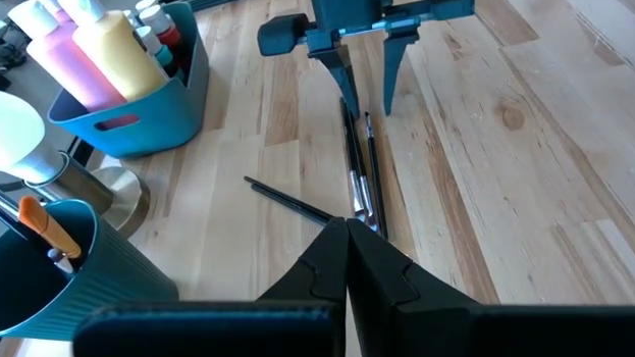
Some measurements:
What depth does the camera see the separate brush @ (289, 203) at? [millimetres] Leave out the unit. 294
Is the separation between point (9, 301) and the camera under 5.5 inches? no
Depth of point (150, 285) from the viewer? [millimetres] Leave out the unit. 231
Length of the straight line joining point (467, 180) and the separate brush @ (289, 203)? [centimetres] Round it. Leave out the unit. 15
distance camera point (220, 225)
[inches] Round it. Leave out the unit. 12
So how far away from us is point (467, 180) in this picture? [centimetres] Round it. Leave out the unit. 27
